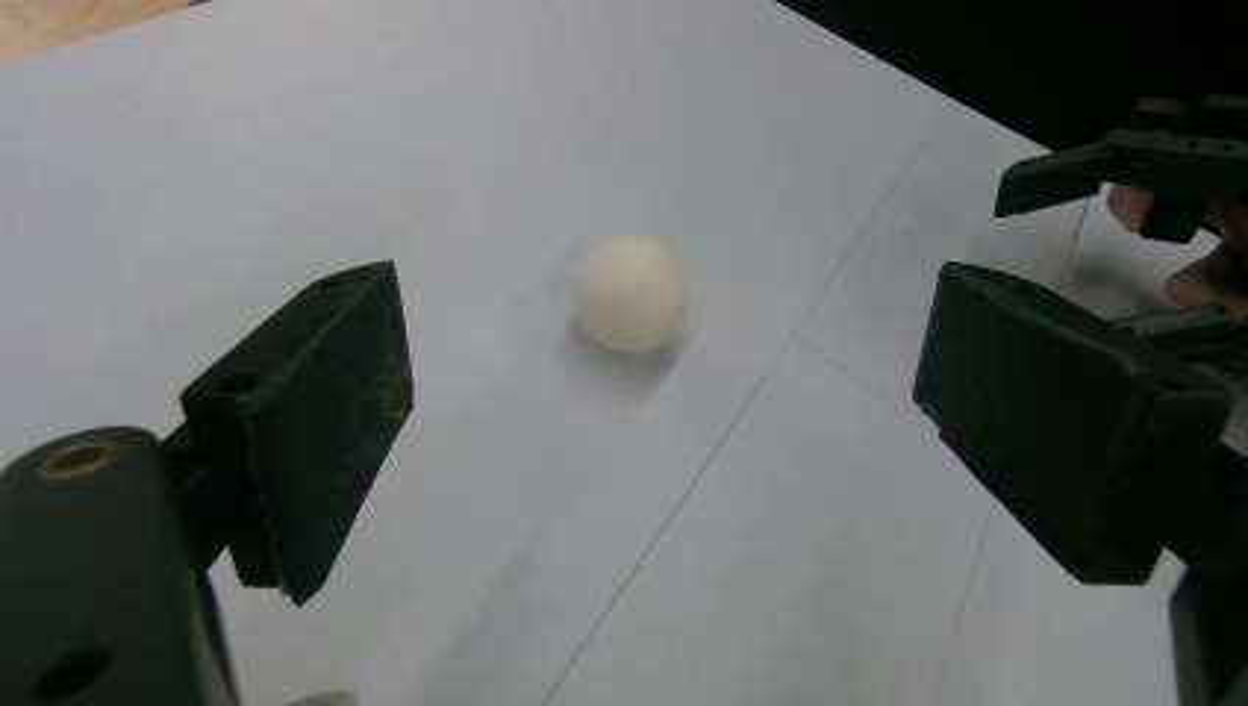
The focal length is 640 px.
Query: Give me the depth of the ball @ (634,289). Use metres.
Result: About 0.201 metres from the camera.
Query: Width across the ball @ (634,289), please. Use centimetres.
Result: 3.8 centimetres or so.
